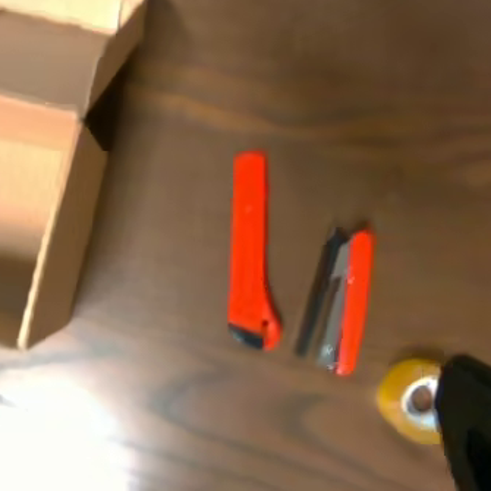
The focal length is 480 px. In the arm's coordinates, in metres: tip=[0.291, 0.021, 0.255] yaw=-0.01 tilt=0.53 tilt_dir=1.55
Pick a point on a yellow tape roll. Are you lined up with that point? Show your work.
Yellow tape roll: pixel (409, 383)
Going straight down, the gripper lands at: (181, 308)
Offset right in the image: about 0.163 m
Offset up in the image: about -0.051 m
Image right, in the arm's axes = (cos(yaw), sin(yaw)) = (cos(-0.01), sin(-0.01)) = (1.000, -0.010)
Image up, in the arm's axes = (-sin(yaw), cos(yaw)) = (0.010, 1.000)
Move = offset right * image right + offset up * image up = 0.163 * (1.000, -0.010) + (-0.051) * (0.010, 1.000) = (0.162, -0.053) m
Target = tip + move = (0.291, 0.021) + (0.162, -0.053) = (0.453, -0.032) m
Length of the move = sqrt(0.162^2 + (-0.053)^2) = 0.170 m
Lined up (within 0.02 m)? 0.170 >= 0.02, so no
